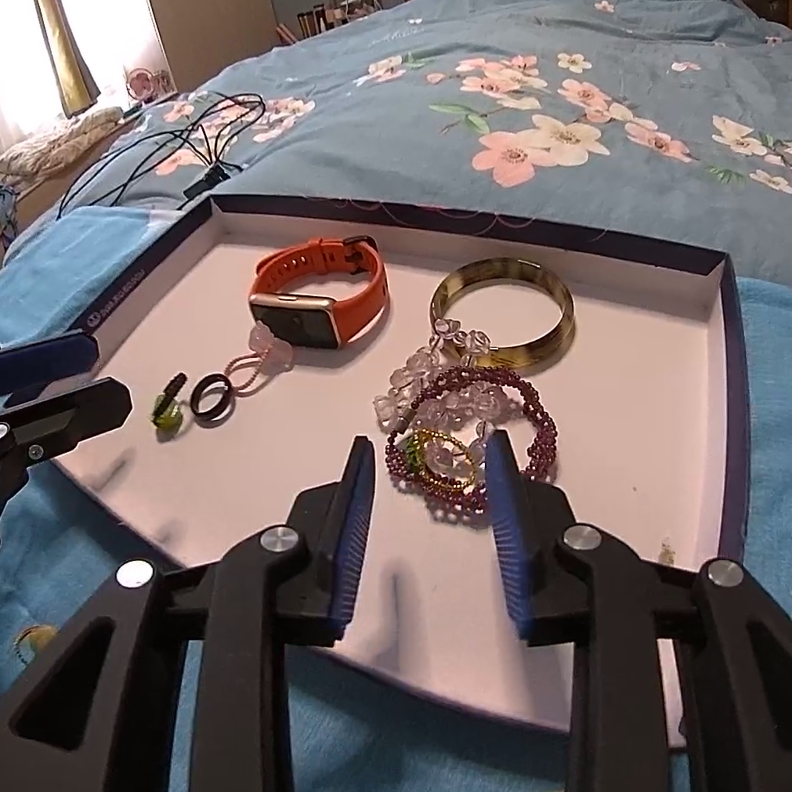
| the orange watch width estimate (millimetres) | 62 |
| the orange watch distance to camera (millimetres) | 200 |
